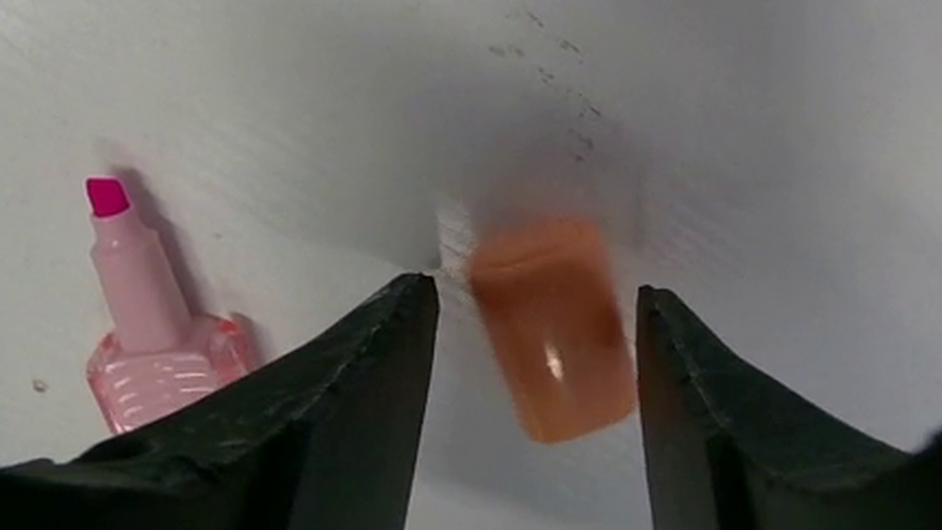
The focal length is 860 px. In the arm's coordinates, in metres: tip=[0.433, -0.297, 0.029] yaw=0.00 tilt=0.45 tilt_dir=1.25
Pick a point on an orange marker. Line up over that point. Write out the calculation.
Orange marker: pixel (537, 279)
Where the gripper would land: (529, 300)
Gap right in the picture ≈ 0.001 m
Gap up in the picture ≈ 0.007 m
Picture right, in the arm's axes = (cos(yaw), sin(yaw)) = (cos(0.00), sin(0.00)) = (1.000, 0.000)
Picture up, in the arm's axes = (-sin(yaw), cos(yaw)) = (0.000, 1.000)
Move = gap right × picture right + gap up × picture up = 0.001 × (1.000, 0.000) + 0.007 × (0.000, 1.000) = (0.001, 0.007) m
Goal = tip + move = (0.433, -0.297) + (0.001, 0.007) = (0.434, -0.290) m
Distance to move = √(0.001² + 0.007²) = 0.007 m
Lined up already (within 0.02 m)? 0.007 < 0.02, so yes
